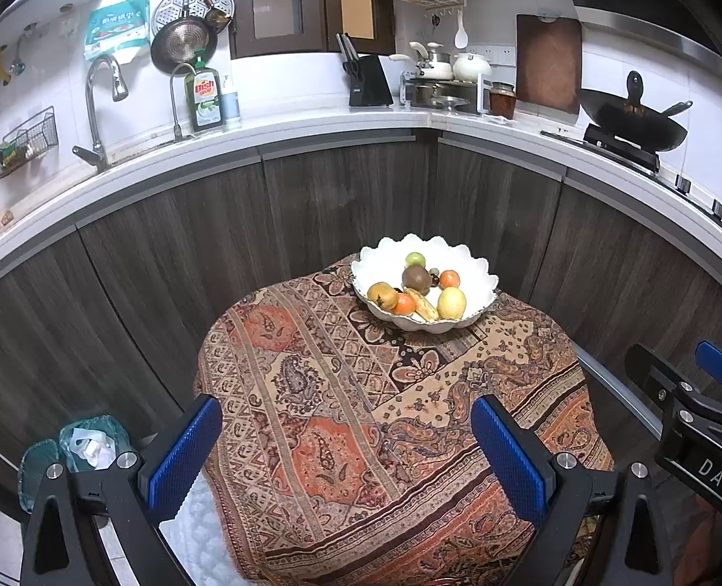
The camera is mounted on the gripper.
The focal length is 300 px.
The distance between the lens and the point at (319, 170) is 62.0 cm.
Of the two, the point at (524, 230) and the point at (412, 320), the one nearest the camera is the point at (412, 320).
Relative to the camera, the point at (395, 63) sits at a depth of 103.9 cm.
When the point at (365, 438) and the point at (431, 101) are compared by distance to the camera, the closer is the point at (365, 438).
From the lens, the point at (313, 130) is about 54.4 cm away.
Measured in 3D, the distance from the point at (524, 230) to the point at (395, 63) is 99.5 cm.
